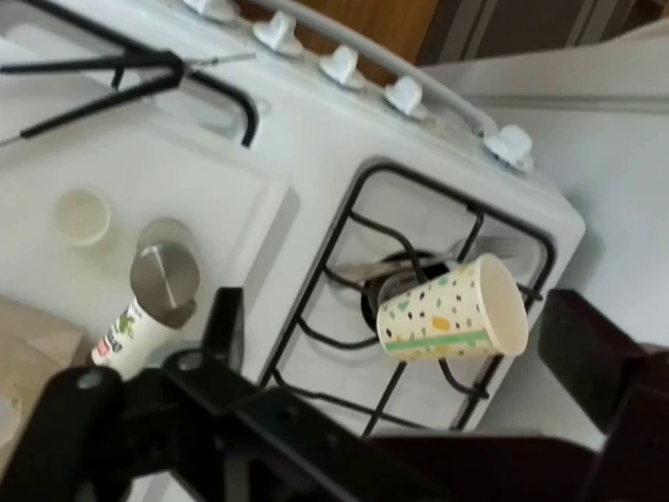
* **point-to-point distance the spot at 353,318–the black grate at pixel 320,274:** 2.5 in
* **speckled paper cup position in the image:** 441,313
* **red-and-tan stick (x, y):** not in the image
* **camera depth of the spot at 411,169:** 20.7 in
